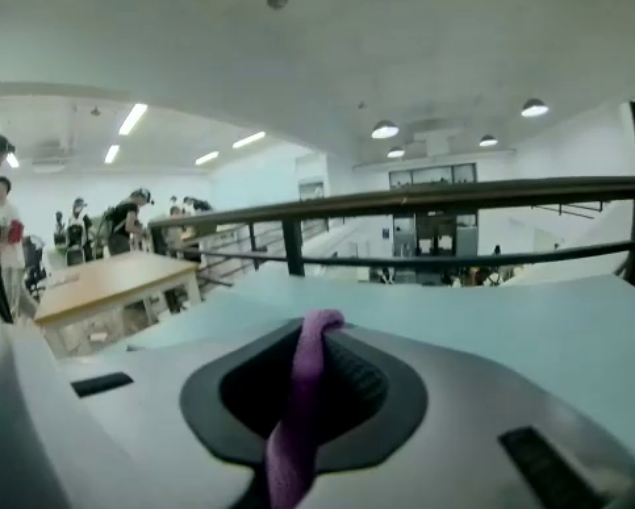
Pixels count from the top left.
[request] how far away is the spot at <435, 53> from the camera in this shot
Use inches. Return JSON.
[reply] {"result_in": 71.7}
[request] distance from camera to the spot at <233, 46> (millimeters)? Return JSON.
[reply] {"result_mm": 1483}
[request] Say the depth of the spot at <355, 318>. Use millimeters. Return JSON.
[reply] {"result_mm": 440}
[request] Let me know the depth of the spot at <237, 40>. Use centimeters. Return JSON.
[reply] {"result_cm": 145.6}
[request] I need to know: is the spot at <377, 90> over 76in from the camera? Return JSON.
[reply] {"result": true}
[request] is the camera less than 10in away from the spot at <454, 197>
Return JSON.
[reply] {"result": false}
